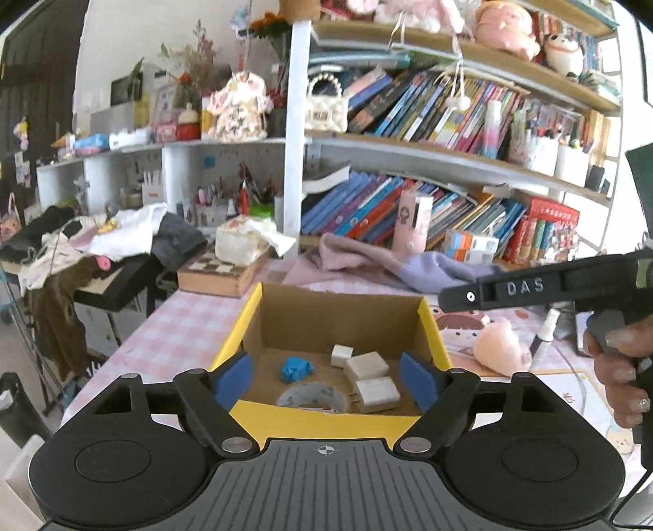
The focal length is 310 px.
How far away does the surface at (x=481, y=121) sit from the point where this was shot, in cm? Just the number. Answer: 63.6
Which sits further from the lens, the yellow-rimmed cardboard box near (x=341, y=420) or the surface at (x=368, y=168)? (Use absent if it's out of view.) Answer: surface at (x=368, y=168)
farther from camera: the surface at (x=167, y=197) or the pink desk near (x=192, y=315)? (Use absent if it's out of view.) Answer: surface at (x=167, y=197)
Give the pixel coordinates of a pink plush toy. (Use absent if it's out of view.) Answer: (x=503, y=347)
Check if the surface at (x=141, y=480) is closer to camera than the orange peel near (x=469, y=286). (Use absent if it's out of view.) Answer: absent
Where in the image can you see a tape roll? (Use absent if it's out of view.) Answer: (x=312, y=395)
